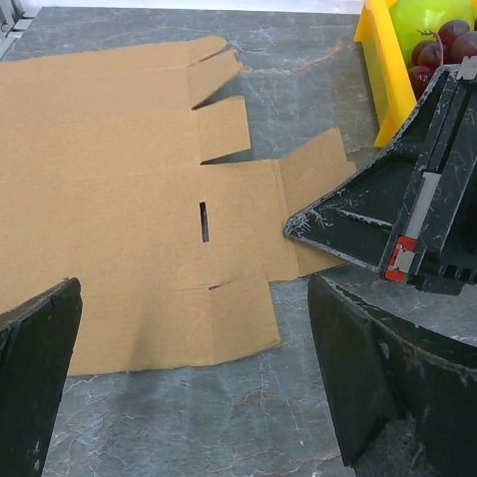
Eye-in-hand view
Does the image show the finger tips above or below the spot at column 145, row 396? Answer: Above.
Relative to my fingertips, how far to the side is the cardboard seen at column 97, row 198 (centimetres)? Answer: Left by 7.1cm.
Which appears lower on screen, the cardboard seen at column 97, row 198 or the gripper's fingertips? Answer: The gripper's fingertips.
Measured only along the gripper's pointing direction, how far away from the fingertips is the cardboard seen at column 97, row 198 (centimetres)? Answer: 12.5cm.
